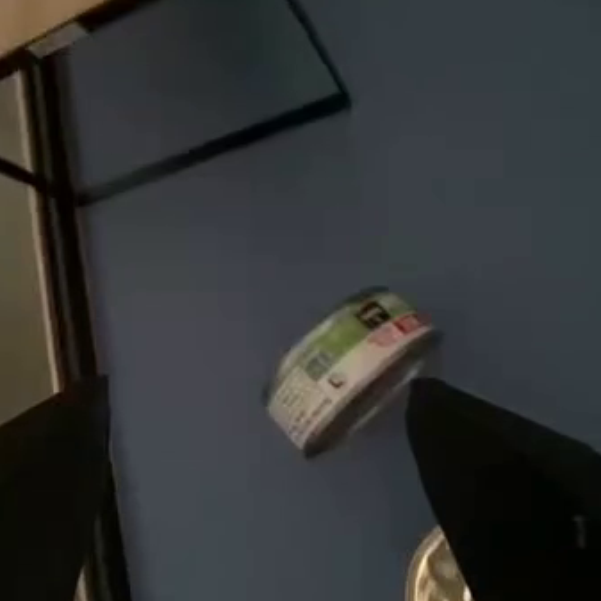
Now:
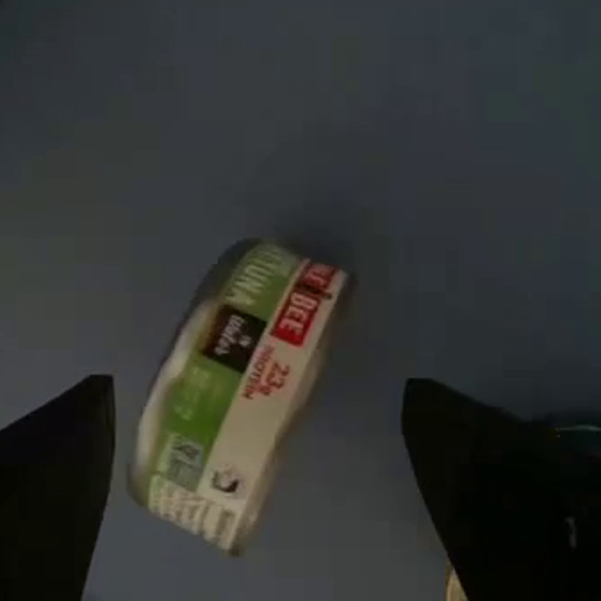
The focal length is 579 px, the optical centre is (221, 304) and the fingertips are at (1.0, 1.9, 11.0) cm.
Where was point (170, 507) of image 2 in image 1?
[293, 391]
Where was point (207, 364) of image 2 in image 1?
[355, 320]
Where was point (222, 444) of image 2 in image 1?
[345, 360]
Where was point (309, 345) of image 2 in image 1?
[409, 337]
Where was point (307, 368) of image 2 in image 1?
[404, 346]
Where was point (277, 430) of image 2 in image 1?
[377, 364]
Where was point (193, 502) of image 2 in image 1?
[311, 388]
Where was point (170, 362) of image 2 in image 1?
[337, 313]
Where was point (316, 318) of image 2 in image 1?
[417, 329]
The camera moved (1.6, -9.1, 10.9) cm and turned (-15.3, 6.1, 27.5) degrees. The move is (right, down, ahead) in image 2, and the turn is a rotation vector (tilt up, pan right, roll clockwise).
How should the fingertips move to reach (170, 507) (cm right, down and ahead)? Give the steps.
In image 1: (293, 391)
Lens distortion: small
Without the rotation = (293, 391) rotated by (15.3, -6.1, -27.5) degrees = (228, 213)
Disparity in y = 213 − 507 = -294 px
Pixels from centre = 213 − 304 = -91 px
Depth = (focal length × move down − pixels from centre × move ahead) / disparity = (579 × (-9.1) − (-91) × 10.9) / (-294) = (-5268.9 − (-991.9)) / (-294) = -4277 / (-294) = 14.5 cm
Right of the camera = (x − centre x) × depth / focal length = (170 − 221) × 14.5 / 579 = -1.3 cm
Down from the camera = (y − centre y) × depth / focal length = (507 − 304) × 14.5 / 579 = 5.1 cm
From the fingertips = (right, down, depth) − fingertips = (-1.3, 5.1, 14.5) − (1.0, 1.9, 11.0) = (-2.3, 3.2, 3.5) cm
Would closing now pinch that exact spot? no
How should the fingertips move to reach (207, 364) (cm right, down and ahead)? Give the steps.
In image 1: (355, 320)
Lens distortion: small
Without the rotation = (355, 320) rotated by (15.3, -6.1, -27.5) degrees = (252, 118)
Disparity in y = 118 − 364 = -246 px
Pixels from centre = 118 − 304 = -186 px
Depth = (focal length × move down − pixels from centre × move ahead) / disparity = (579 × (-9.1) − (-186) × 10.9) / (-246) = (-5268.9 − (-2027.4)) / (-246) = -3241.5 / (-246) = 13.2 cm
Right of the camera = (x − centre x) × depth / focal length = (207 − 221) × 13.2 / 579 = -0.3 cm
Down from the camera = (y − centre y) × depth / focal length = (364 − 304) × 13.2 / 579 = 1.4 cm
From the fingertips = (right, down, depth) − fingertips = (-0.3, 1.4, 13.2) − (1.0, 1.9, 11.0) = (-1.3, -0.5, 2.2) cm
Would closing now pinch that exact spot? no
